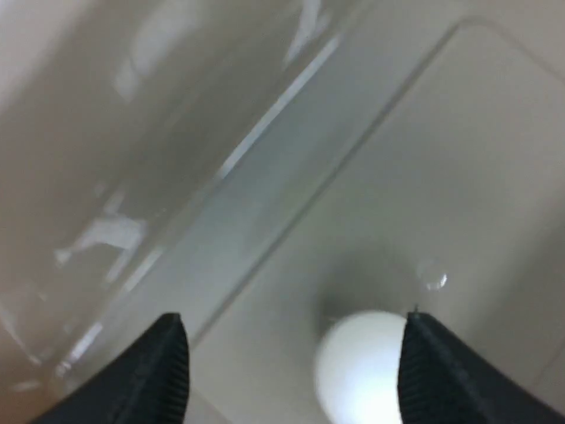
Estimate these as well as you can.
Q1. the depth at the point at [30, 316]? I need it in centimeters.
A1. 16.1 cm

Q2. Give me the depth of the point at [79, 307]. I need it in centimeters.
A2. 17.8 cm

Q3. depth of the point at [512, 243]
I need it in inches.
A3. 7.2 in

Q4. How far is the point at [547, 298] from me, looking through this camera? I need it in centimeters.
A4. 17.9 cm

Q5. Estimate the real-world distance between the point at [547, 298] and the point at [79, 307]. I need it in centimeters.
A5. 15.7 cm

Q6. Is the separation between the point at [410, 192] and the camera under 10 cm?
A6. no

